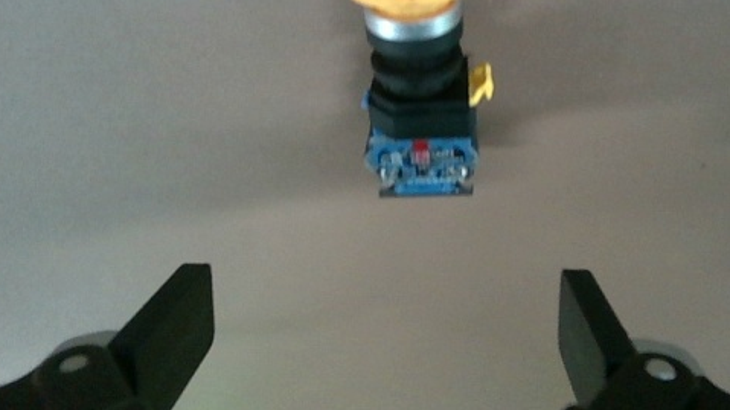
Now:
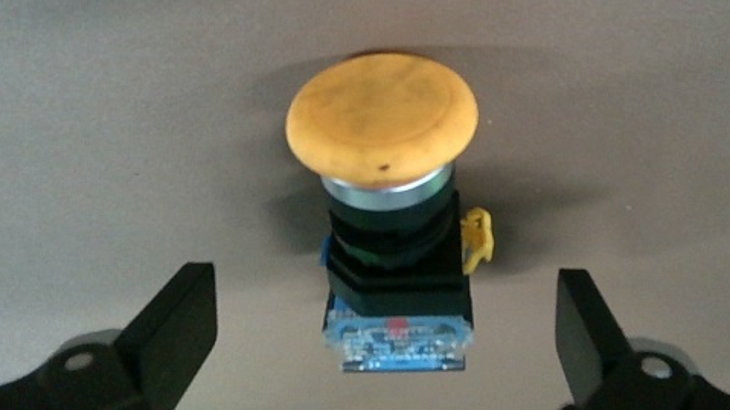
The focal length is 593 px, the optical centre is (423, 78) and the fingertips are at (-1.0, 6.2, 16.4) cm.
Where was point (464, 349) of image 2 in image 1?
[471, 176]
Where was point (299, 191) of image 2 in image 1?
[346, 58]
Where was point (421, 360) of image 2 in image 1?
[439, 184]
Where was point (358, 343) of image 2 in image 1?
[391, 167]
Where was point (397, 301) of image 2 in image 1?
[421, 123]
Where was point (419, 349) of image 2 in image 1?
[438, 173]
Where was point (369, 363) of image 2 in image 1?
[399, 188]
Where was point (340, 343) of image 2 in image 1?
[378, 167]
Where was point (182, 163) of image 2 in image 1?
[258, 39]
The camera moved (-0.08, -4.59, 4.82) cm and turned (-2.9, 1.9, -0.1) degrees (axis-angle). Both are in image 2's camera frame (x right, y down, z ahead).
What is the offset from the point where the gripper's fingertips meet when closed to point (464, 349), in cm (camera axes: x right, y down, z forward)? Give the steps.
Match in image 1: (471, 176)
Lens distortion: small
Without the rotation = (471, 176) rotated by (2.9, -1.9, 0.1) degrees = (451, 145)
Disparity in y = 145 - 349 = -204 px
Pixels from centre = 145 - 78 = 67 px
Depth = (focal length * move down - pixels from centre * move ahead) / disparity = (593 * (-4.59) - 67 * 4.82) / (-204) = (-2721.87 - 322.94) / (-204) = -3044.81 / (-204) = 14.9 cm
Right of the camera = (x - centre x) * depth / focal length = (464 - 423) * 14.9 / 593 = 1.0 cm
Down from the camera = (y - centre y) * depth / focal length = (349 - 78) * 14.9 / 593 = 6.8 cm
Offset = (right, down, depth) - fingertips = (1.0, 6.8, 14.9) - (-1.0, 6.2, 16.4) = (2.0, 0.6, -1.5) cm
Is that point where the fingertips would close? maybe
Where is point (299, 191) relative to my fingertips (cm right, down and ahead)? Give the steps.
Match in image 1: (346, 58)
Lens distortion: small
Without the rotation = (346, 58) rotated by (2.9, -1.9, 0.1) degrees = (326, 28)
Disparity in y = 28 - 191 = -163 px
Pixels from centre = 28 - 78 = -50 px
Depth = (focal length * move down - pixels from centre * move ahead) / disparity = (593 * (-4.59) - (-50) * 4.82) / (-163) = (-2721.87 - (-241)) / (-163) = -2480.87 / (-163) = 15.2 cm
Right of the camera = (x - centre x) * depth / focal length = (299 - 423) * 15.2 / 593 = -3.2 cm
Down from the camera = (y - centre y) * depth / focal length = (191 - 78) * 15.2 / 593 = 2.9 cm
Offset = (right, down, depth) - fingertips = (-3.2, 2.9, 15.2) - (-1.0, 6.2, 16.4) = (-2.2, -3.3, -1.2) cm
Is that point where the fingertips would close? no
